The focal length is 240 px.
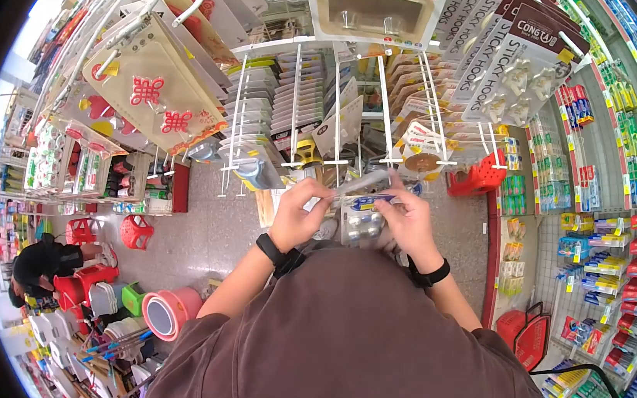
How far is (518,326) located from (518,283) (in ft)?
0.98

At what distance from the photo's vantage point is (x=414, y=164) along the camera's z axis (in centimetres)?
46.6

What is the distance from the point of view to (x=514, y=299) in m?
1.18

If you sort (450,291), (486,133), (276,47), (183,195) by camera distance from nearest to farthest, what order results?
(450,291) < (486,133) < (276,47) < (183,195)

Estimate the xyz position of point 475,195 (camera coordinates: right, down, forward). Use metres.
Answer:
(1.135, -0.033, 1.462)

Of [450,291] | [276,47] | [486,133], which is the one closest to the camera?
[450,291]

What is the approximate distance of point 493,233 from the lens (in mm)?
1358

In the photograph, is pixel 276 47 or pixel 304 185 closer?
pixel 304 185

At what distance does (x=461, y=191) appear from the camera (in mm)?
1418

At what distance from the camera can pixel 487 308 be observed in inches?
49.42

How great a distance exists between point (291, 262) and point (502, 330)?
5.049 ft

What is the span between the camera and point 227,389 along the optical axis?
0.487ft

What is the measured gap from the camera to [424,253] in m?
0.35

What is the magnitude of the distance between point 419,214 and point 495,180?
1.17 metres

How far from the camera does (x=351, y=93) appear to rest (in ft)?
1.43

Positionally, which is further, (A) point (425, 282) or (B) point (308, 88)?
(B) point (308, 88)

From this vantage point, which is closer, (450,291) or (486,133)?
(450,291)

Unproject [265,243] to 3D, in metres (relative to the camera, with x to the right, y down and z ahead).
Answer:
(-0.090, 0.075, 0.395)

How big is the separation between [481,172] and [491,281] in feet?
2.63

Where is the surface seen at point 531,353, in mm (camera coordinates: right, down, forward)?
(1472, 1101, 878)

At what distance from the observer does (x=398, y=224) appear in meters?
0.35

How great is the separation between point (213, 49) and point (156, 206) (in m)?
1.70

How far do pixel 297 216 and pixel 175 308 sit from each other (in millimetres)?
1511
